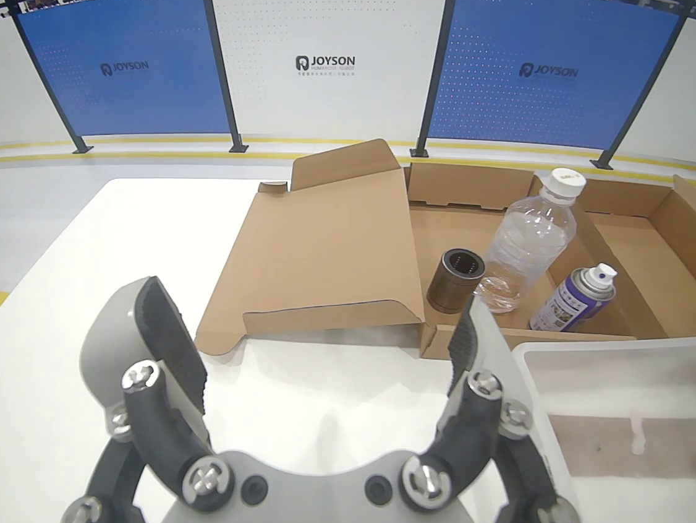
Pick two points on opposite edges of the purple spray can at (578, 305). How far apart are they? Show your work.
Actual span ≈ 4.6 cm
Opposite edges: (559, 284), (590, 319)
Apparent span = √((590 − 559)² + (319 − 284)²) = 47 px
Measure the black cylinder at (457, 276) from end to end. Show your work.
Actual span ≈ 8.3 cm
Opposite edges: (442, 312), (468, 250)
Apparent span = √((468 − 442)² + (312 − 250)²) = 67 px
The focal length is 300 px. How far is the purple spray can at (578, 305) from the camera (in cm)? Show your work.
Depth = focal length × actual span / apparent span = 300 × 4.6 / 47 = 29.4 cm
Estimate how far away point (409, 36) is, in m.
1.82
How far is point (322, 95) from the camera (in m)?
2.15
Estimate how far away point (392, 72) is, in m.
1.99
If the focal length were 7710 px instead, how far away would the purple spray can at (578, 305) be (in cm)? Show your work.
Depth = focal length × actual span / apparent span = 7710 × 4.6 / 47 = 754.6 cm
